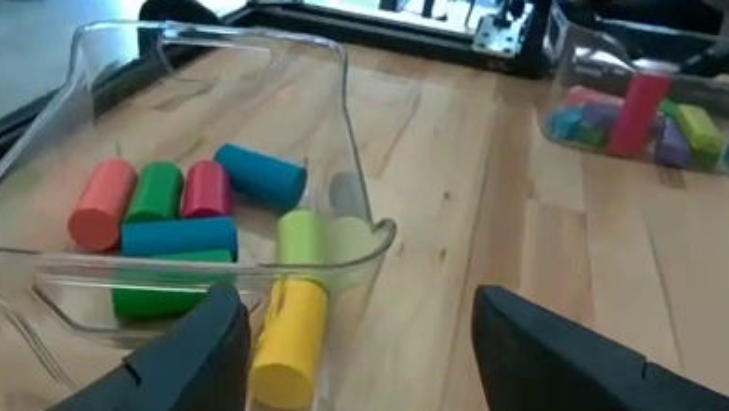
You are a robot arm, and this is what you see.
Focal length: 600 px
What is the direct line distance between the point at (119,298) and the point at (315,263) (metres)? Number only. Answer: 0.103
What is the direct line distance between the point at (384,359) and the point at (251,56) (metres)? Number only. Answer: 0.464
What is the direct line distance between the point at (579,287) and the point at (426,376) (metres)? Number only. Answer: 0.138
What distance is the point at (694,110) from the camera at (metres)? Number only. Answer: 0.540
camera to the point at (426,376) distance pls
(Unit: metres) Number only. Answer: 0.309
